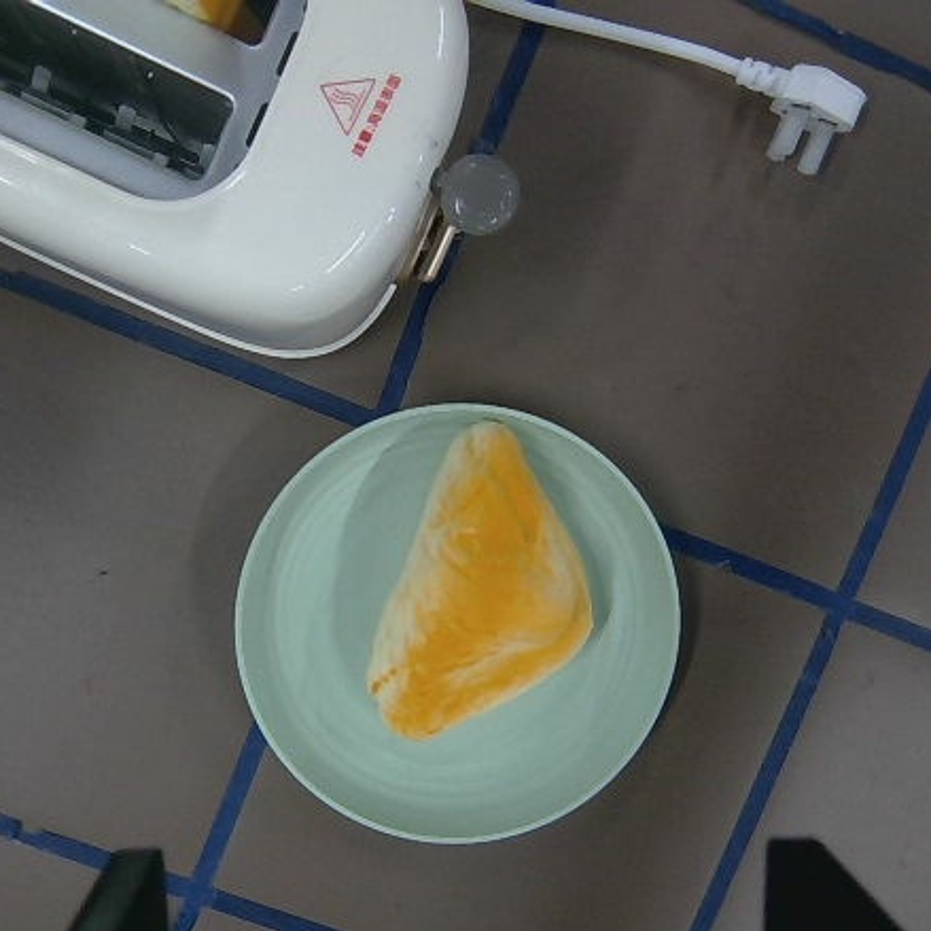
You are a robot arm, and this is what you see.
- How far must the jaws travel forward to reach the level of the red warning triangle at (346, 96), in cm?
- around 13.9 centimeters
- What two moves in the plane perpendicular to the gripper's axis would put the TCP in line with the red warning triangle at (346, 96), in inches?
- left by 0.9 inches, up by 6.5 inches
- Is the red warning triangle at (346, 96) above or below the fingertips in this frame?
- above
